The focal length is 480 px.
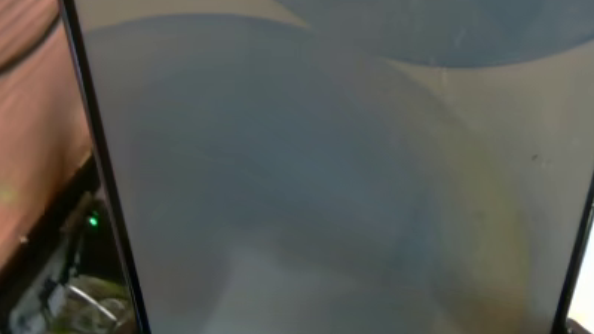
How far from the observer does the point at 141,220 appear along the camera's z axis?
0.080 meters

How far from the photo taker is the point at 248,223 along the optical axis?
3.08 inches

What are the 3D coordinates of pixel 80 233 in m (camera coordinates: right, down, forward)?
(-0.175, 0.055, 0.404)

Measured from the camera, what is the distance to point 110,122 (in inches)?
2.88

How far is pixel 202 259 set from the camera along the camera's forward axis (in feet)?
0.269

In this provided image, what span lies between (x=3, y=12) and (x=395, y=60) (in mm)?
292

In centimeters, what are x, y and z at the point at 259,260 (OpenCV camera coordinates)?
(-0.6, 1.6, 8.1)

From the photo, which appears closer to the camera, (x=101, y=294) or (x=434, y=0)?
(x=434, y=0)

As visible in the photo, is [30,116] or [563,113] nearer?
[563,113]

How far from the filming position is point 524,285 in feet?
0.253

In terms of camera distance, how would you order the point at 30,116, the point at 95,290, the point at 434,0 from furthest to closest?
the point at 95,290 > the point at 30,116 > the point at 434,0

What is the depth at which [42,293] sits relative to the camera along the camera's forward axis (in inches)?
15.21

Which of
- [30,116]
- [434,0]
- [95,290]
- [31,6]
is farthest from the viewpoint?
[95,290]

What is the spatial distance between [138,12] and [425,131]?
0.043 meters

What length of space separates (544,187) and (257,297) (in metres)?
0.050

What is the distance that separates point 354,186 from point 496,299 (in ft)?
0.105

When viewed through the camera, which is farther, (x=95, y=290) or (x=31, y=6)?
(x=95, y=290)

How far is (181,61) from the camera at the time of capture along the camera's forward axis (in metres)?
0.069

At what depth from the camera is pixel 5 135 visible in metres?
0.324

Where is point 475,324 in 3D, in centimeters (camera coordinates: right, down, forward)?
(3.1, 2.8, 8.2)

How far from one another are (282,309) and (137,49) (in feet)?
0.159

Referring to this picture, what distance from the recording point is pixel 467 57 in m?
0.064

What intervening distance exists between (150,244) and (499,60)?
0.061 metres
